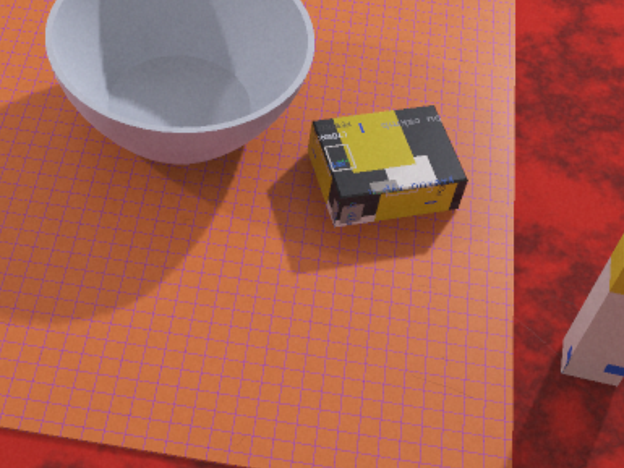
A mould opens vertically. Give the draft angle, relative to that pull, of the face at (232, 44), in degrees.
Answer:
Roughly 35°
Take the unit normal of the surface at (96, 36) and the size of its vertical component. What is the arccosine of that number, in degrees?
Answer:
Roughly 60°
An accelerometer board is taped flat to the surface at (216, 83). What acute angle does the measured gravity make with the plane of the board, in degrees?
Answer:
Roughly 90°
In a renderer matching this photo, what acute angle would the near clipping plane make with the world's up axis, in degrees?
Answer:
Roughly 51°
